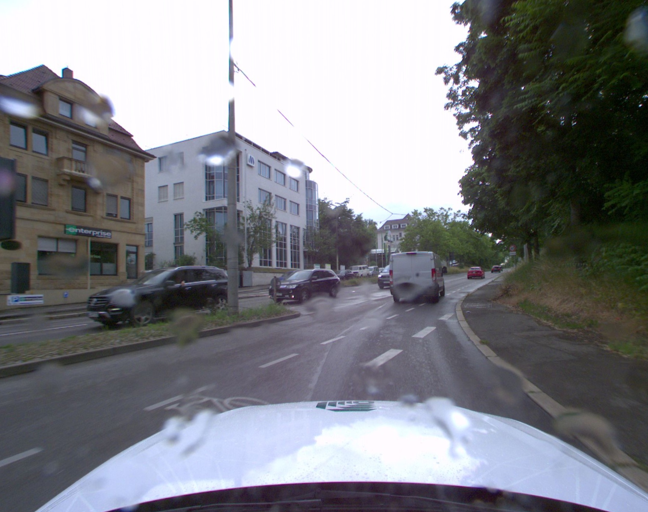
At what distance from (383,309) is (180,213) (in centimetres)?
3319

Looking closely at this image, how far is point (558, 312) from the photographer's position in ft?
29.2

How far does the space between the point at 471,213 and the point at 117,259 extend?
27.1 meters

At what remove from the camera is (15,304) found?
744 inches

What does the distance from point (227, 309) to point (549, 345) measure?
839 centimetres

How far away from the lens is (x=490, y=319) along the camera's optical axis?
974cm

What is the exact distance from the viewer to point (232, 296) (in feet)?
35.6

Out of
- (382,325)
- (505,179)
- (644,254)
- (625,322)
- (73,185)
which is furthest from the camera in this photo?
(73,185)

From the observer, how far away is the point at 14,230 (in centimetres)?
1357

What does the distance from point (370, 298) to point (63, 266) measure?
2088cm

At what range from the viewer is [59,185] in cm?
2432

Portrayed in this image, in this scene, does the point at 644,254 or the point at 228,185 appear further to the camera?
the point at 228,185

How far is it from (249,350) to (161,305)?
17.4ft

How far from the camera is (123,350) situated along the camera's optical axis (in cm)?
700

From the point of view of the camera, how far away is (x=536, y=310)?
999cm

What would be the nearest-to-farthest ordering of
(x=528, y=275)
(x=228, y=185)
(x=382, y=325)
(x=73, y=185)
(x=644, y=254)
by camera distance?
(x=644, y=254) → (x=382, y=325) → (x=228, y=185) → (x=528, y=275) → (x=73, y=185)

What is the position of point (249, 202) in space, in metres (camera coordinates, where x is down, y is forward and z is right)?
(-6.04, 41.37, -8.51)

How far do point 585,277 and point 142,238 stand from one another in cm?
2993

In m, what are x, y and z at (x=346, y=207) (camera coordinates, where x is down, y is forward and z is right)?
(-8.90, 66.05, 4.37)

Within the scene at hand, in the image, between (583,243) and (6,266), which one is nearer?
(583,243)

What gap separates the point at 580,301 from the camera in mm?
8428

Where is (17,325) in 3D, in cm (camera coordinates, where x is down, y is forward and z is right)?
(230, 1229, -1019)

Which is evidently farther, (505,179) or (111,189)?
(111,189)
